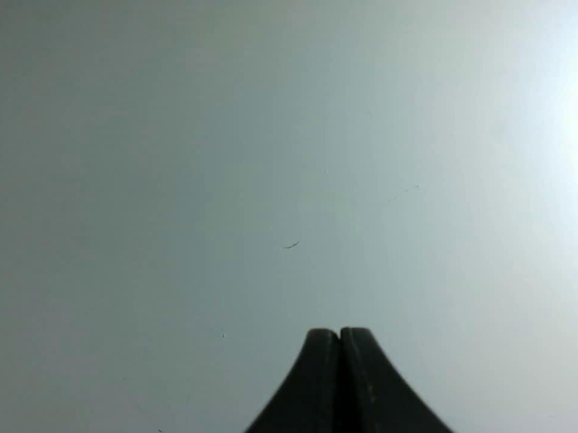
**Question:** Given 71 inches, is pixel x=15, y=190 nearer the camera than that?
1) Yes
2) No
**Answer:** 1) Yes

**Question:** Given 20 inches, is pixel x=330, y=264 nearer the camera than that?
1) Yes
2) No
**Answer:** 2) No

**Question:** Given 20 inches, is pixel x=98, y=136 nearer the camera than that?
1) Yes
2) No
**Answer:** 2) No

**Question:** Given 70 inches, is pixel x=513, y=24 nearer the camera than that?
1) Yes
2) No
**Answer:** 1) Yes

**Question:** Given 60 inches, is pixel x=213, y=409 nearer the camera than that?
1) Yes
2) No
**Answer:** 1) Yes

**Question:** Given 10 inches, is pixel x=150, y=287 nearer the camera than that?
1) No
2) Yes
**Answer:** 1) No

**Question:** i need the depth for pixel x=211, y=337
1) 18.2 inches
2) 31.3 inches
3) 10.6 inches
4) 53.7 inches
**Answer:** 2) 31.3 inches

